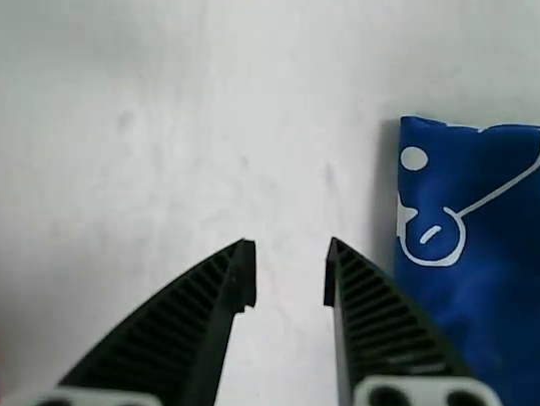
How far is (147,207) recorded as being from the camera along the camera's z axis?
0.707 ft

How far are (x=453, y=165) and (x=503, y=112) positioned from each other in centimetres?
3.1

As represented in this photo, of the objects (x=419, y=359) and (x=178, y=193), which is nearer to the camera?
(x=419, y=359)

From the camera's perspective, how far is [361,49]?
7.48 inches

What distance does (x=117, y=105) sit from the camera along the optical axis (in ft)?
0.658

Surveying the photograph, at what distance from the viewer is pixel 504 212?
0.678ft

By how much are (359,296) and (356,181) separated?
108 mm

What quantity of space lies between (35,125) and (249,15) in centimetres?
10.7

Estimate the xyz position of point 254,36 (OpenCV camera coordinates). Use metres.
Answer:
(-0.006, -0.070, 0.189)

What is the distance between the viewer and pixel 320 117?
199 millimetres

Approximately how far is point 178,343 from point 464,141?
156 millimetres

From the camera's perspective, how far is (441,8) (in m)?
0.184

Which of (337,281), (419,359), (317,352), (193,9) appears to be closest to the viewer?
(419,359)

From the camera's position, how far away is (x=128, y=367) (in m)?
0.086

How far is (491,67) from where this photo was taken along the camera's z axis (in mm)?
191

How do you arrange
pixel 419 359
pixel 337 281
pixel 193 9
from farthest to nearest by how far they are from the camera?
pixel 193 9, pixel 337 281, pixel 419 359

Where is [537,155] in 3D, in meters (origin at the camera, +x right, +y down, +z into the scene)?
(0.117, -0.021, 0.197)

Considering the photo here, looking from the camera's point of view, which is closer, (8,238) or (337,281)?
(337,281)

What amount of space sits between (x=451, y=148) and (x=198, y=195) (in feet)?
0.380

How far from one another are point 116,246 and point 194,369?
149 mm

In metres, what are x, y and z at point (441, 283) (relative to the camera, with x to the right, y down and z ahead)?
(0.082, 0.038, 0.216)

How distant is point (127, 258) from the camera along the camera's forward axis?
8.84 inches

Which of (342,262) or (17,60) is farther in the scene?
(17,60)
